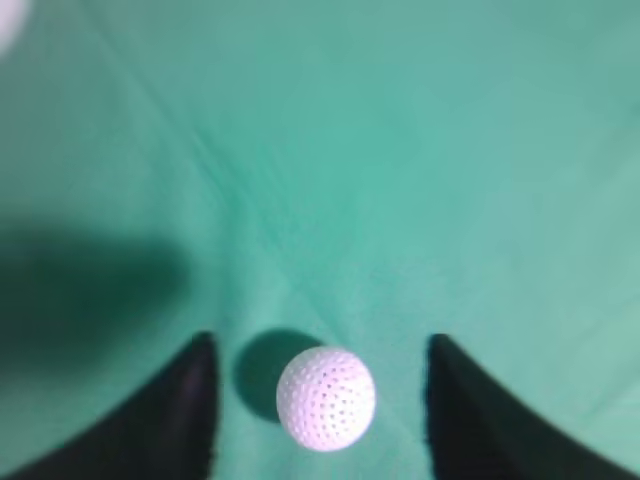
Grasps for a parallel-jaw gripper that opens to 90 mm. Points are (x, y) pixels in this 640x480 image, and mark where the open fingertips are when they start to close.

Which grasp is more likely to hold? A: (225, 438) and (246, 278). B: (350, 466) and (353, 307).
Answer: B

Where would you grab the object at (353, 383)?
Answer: [[256, 390], [392, 379]]

